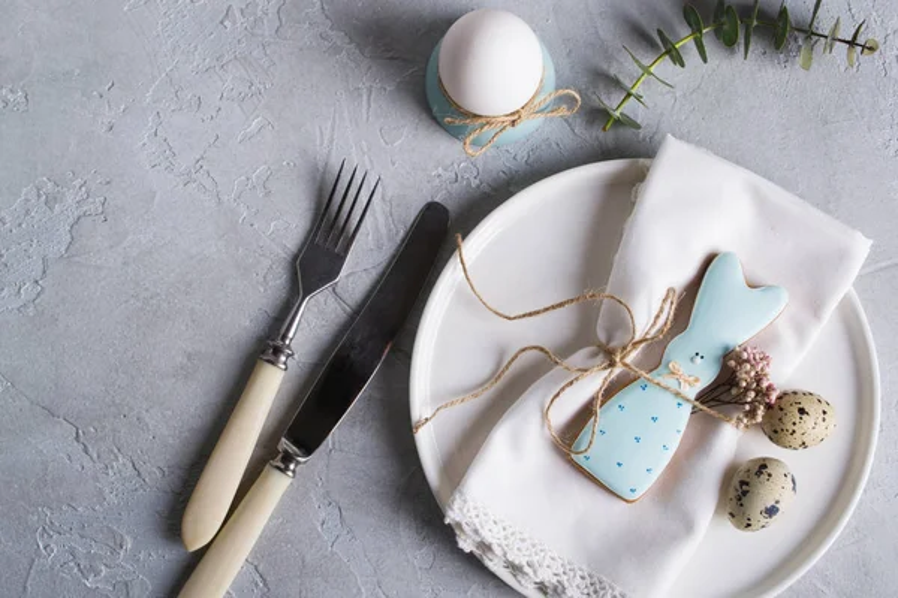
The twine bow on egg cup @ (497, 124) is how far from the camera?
The twine bow on egg cup @ (497, 124) sits 56.5 centimeters from the camera.
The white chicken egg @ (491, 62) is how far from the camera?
The white chicken egg @ (491, 62) sits 53.3 centimeters from the camera.
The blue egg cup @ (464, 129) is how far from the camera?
The blue egg cup @ (464, 129) sits 58.4 centimeters from the camera.
